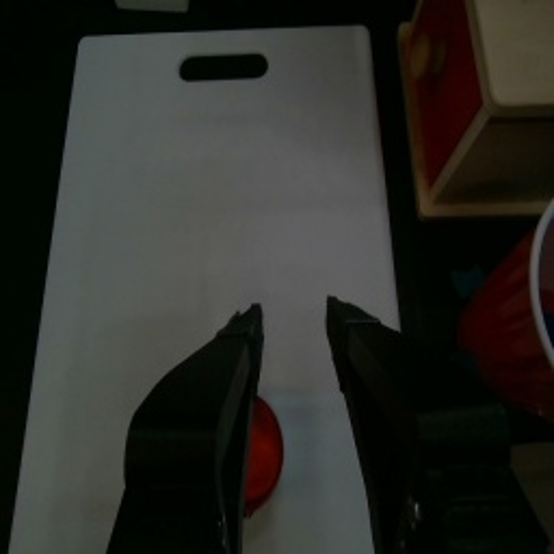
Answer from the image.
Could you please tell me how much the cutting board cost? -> I can't tell what the cutting board cost from a photo.
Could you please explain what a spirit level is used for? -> A spirit level is used to check whether a surface is perfectly horizontal or vertical.
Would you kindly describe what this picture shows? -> In a dimly lit scene, a dark two-fingered gripper reaches over a white board with a handle slot, with a rounded red object partly hidden behind one finger, and a wooden box with a red side and a red container with a pale rim off to the right.
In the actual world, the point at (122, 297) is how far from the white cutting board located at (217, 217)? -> about 7.9 cm
